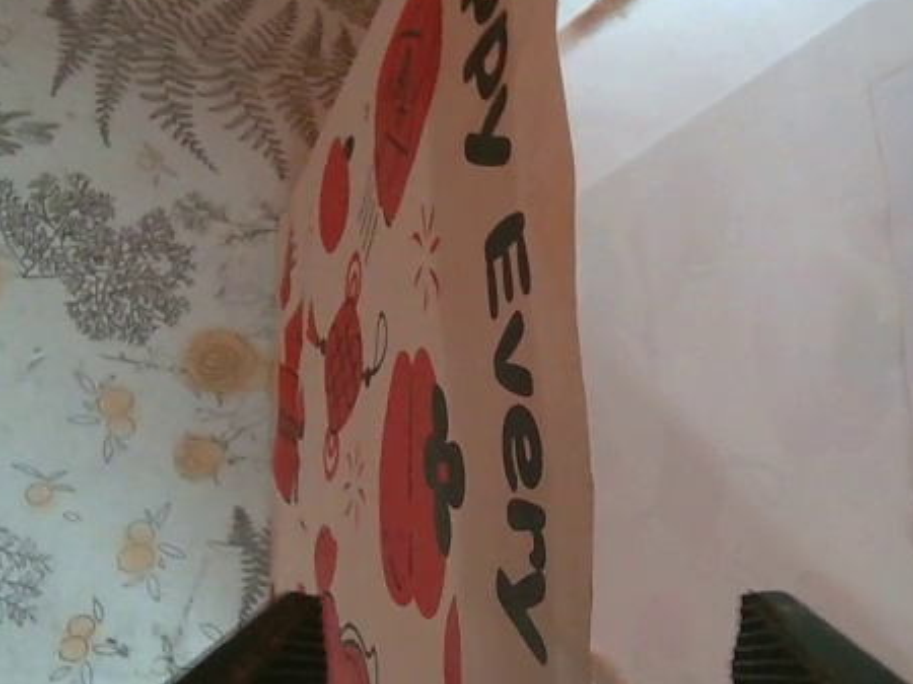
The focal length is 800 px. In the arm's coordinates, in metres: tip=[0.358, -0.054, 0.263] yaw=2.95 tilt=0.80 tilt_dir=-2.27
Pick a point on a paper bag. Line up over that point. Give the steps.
Paper bag: at (433, 449)
Going straight down, the gripper lands at: (249, 564)
Error right in the picture ≈ 0.007 m
Error up in the picture ≈ 0.028 m
Picture right, in the arm's axes = (cos(yaw), sin(yaw)) = (cos(2.95), sin(2.95)) = (-0.982, 0.190)
Picture up, in the arm's axes = (-sin(yaw), cos(yaw)) = (-0.190, -0.982)
Move = error right × picture right + error up × picture up = 0.007 × (-0.982, 0.190) + 0.028 × (-0.190, -0.982) = (-0.012, -0.026) m
Goal = tip + move = (0.358, -0.054) + (-0.012, -0.026) = (0.346, -0.080) m
Distance to move = √((-0.012)² + (-0.026)²) = 0.029 m
Lined up to begin with (within 0.02 m)? 0.029 ≥ 0.02, so no
